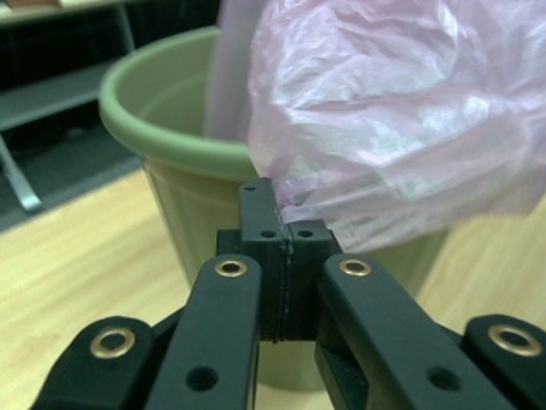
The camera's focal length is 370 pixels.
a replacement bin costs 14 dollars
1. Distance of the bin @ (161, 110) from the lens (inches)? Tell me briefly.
It's about 9.6 inches away.
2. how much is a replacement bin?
14 dollars
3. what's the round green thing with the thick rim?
a bin
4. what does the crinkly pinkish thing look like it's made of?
thin plastic
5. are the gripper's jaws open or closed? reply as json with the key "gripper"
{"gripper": "closed"}
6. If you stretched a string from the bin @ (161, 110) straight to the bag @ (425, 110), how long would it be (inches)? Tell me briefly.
My estimate is 7.3 inches.
